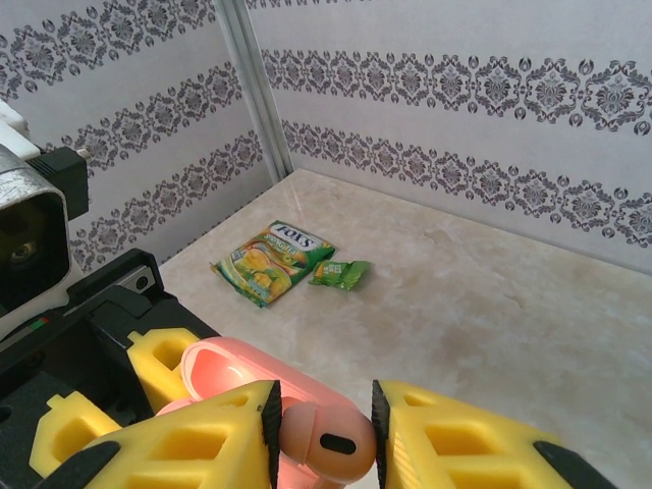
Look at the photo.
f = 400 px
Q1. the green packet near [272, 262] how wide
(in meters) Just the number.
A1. 0.142

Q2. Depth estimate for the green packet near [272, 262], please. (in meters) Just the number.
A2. 0.597

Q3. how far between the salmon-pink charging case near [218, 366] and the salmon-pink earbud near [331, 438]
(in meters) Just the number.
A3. 0.044

